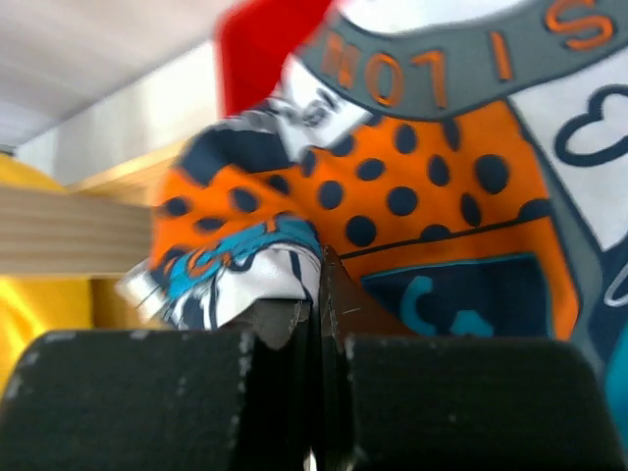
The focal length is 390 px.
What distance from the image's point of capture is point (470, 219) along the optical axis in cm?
15.1

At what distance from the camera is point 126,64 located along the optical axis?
50.6 cm

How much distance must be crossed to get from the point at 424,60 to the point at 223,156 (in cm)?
9.5

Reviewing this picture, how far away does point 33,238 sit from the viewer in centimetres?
19.7

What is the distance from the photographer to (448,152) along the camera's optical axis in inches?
6.13

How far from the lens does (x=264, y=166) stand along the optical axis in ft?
0.560

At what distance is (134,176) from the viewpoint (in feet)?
1.431

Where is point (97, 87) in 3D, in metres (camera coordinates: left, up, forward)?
(0.324, 0.220, 0.557)

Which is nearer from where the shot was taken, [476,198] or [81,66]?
[476,198]

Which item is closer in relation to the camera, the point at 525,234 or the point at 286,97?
the point at 525,234

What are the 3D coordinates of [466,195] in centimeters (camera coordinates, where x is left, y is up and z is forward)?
(-5.9, 1.7, 15.2)

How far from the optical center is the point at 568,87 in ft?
0.437

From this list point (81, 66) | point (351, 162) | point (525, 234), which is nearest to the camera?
point (525, 234)

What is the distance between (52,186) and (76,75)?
0.181 meters

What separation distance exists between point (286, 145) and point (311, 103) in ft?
0.080

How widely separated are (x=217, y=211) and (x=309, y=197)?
4.1cm

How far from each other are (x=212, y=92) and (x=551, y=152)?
1.315ft

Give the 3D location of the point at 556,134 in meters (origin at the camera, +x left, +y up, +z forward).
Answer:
(-0.085, 0.037, 0.135)

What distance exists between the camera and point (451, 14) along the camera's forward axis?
15.5 centimetres

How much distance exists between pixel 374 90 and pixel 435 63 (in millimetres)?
27

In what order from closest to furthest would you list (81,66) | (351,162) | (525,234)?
(525,234), (351,162), (81,66)

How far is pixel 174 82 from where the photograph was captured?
489mm

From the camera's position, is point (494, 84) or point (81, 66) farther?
point (81, 66)
